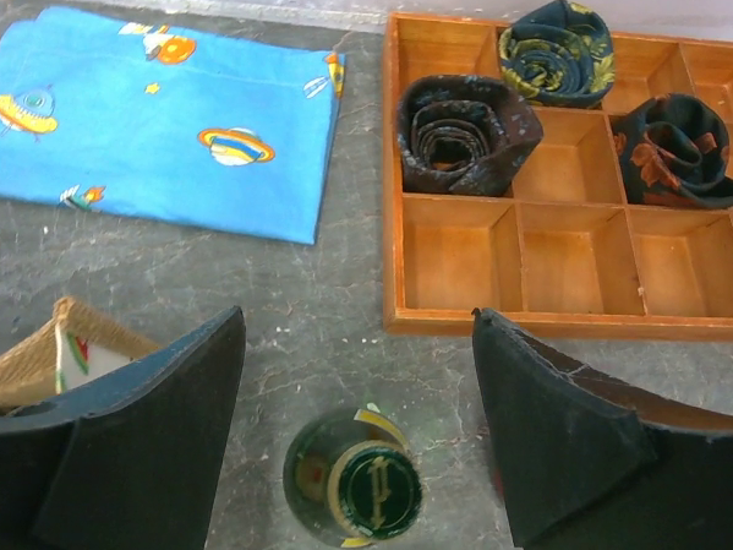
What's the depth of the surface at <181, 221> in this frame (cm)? 34.8 centimetres
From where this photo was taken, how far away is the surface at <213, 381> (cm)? 11.8 centimetres
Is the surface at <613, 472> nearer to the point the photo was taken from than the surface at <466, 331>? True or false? true
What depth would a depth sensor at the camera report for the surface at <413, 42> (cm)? 41.0 centimetres
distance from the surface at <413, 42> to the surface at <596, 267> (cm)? 24.4 centimetres
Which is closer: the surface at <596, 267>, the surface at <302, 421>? the surface at <302, 421>
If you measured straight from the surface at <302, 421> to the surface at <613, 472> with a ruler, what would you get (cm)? 27.0 centimetres
